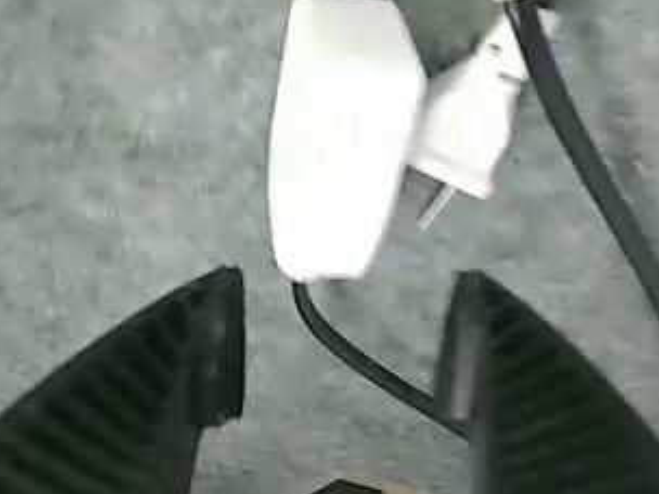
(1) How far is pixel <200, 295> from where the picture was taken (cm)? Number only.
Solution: 11.9
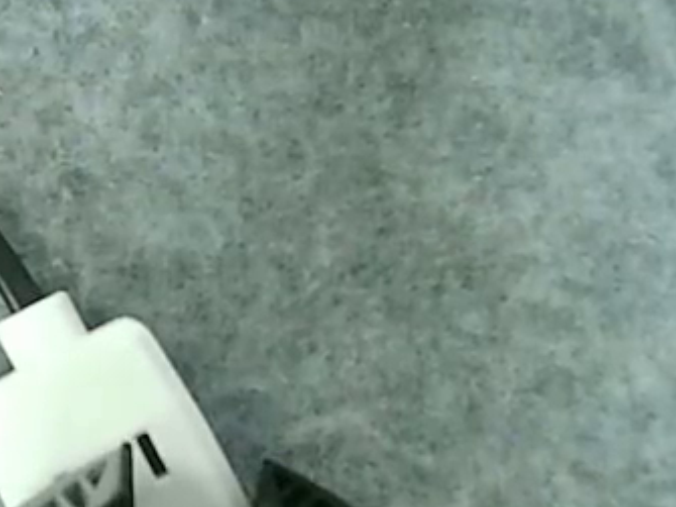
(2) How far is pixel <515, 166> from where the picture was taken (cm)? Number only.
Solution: 15.7
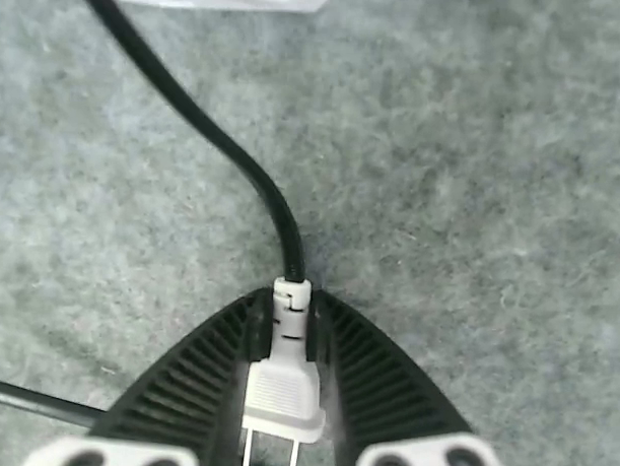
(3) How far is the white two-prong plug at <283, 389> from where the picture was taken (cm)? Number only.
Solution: 12.1
